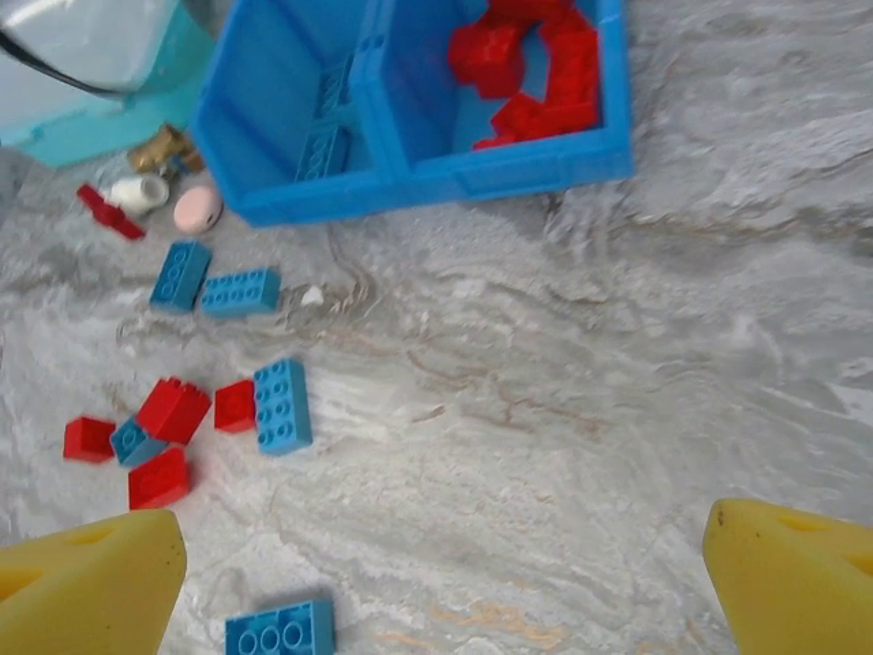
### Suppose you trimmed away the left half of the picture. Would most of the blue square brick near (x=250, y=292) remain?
No.

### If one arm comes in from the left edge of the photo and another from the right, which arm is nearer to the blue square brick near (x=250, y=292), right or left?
Left.

